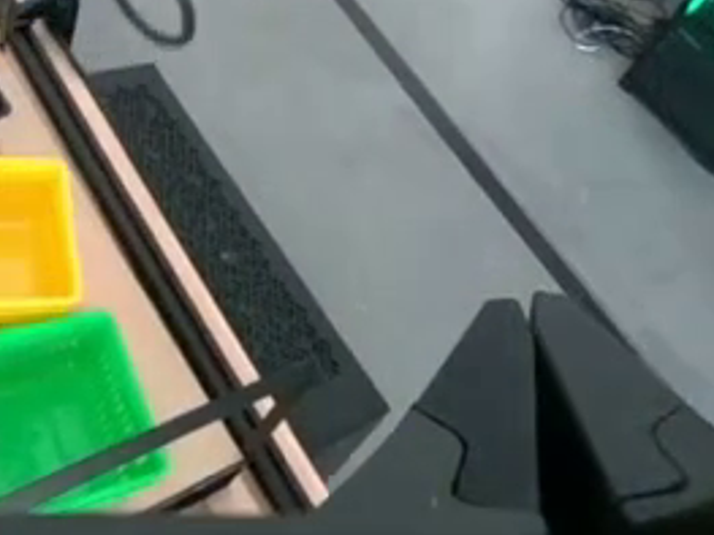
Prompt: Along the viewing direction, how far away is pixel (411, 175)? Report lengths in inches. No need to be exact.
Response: 88

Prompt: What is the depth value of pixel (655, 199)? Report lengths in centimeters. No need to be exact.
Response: 259

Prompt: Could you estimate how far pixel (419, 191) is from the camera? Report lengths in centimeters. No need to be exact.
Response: 221

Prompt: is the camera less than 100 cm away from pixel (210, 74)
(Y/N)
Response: N

